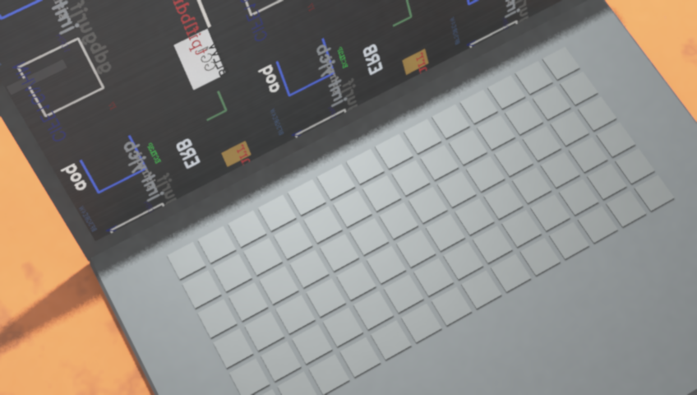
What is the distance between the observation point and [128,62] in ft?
1.869

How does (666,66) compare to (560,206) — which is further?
(666,66)

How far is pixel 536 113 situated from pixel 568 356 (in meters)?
0.143

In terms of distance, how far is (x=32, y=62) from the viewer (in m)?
0.547

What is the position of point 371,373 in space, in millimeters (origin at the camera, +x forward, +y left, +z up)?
(602, -12, -93)

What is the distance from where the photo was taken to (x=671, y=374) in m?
0.598

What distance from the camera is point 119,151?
59.7cm

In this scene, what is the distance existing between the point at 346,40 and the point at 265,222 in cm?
11.1

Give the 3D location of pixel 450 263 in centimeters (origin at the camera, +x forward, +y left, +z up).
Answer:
(62.2, -5.6, -3.6)

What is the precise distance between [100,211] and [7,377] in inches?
4.10

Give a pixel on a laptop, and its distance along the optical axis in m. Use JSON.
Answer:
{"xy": [368, 191], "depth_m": 0.639}

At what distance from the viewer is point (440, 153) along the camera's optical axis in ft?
2.122

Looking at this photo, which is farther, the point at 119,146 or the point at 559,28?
the point at 559,28

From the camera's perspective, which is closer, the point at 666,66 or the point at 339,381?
the point at 339,381

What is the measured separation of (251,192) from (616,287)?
0.685 ft

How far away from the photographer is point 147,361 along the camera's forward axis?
0.607 m

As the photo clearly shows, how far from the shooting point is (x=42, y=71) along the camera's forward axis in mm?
552

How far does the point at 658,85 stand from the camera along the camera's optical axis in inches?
26.01
